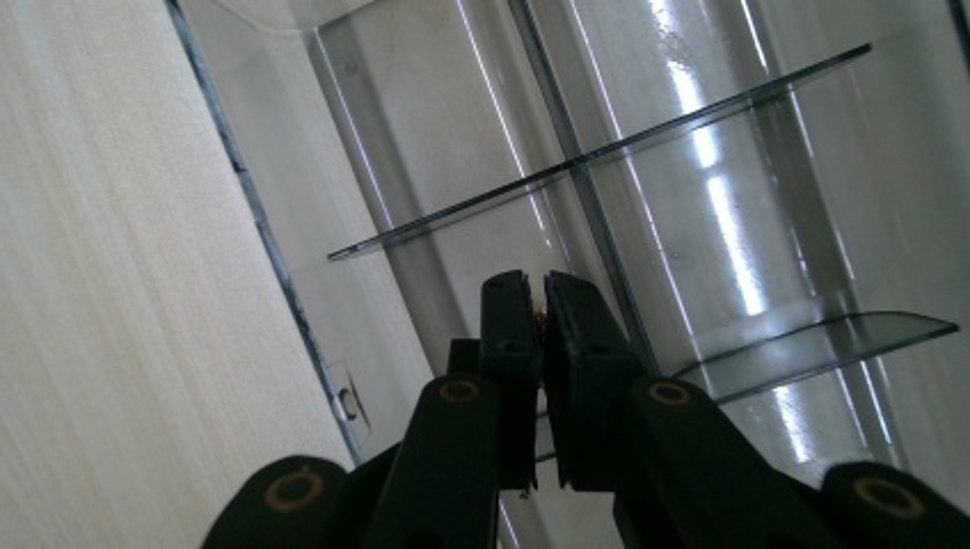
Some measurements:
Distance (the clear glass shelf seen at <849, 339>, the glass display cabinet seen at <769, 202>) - 41 mm
